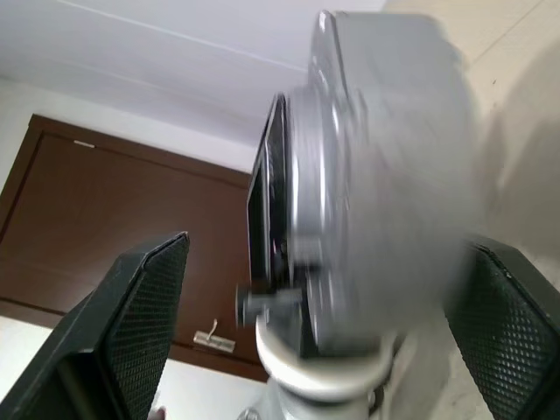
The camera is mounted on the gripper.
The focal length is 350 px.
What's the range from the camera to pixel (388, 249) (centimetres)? Close to 7.1 centimetres.
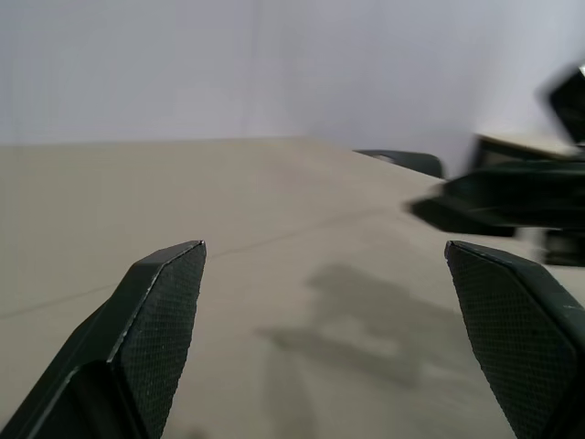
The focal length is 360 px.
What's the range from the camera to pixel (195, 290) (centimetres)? Close to 9.7 centimetres.
